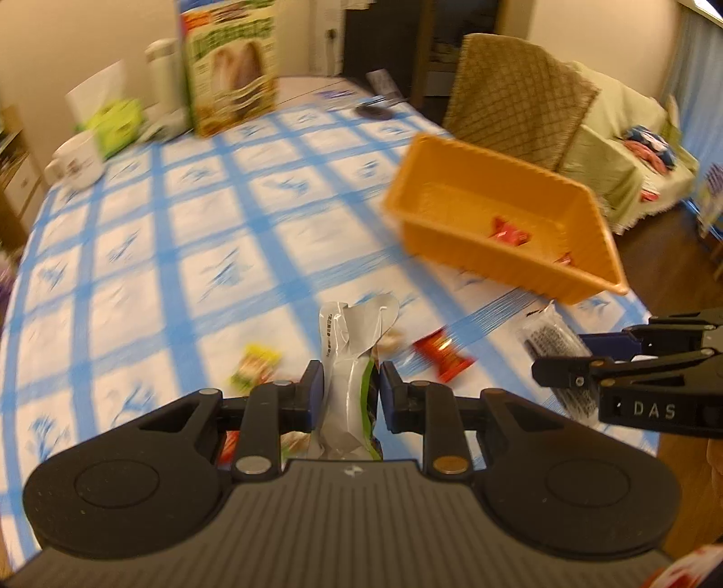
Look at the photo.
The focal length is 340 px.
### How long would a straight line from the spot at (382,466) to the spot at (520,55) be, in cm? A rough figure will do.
103 cm

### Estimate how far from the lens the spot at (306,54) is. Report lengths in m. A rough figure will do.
1.10 m

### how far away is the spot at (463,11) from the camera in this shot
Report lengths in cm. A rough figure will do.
225 cm

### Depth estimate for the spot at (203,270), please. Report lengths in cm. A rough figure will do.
33 cm

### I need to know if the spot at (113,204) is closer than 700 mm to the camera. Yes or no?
Yes

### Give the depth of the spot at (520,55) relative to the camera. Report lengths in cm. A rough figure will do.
69 cm

